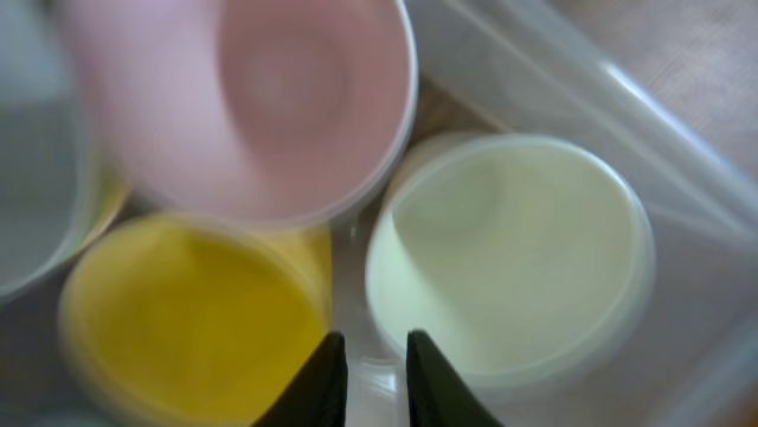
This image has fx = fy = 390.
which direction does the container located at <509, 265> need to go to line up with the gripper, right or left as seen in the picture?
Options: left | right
left

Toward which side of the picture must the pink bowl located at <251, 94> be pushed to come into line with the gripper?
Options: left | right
right

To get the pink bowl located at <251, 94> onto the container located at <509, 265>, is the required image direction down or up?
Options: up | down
down

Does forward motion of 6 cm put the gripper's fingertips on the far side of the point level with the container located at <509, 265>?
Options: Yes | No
No

